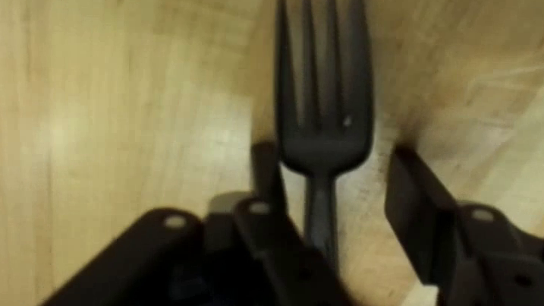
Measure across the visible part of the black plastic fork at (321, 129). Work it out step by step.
Physical size ≈ 2.5 cm
Endpoints: (276, 129), (372, 129)
Size in the image = 372 - 276 = 96 px
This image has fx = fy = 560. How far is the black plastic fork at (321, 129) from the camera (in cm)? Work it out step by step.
Distance from the camera = focal length × physical size / size in the image = 560 × 2.5 / 96 = 14.6 cm
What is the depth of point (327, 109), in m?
0.143
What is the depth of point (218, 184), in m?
0.173
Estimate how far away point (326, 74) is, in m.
0.140
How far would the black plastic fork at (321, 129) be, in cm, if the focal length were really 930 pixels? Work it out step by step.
Distance from the camera = focal length × physical size / size in the image = 930 × 2.5 / 96 = 24.2 cm
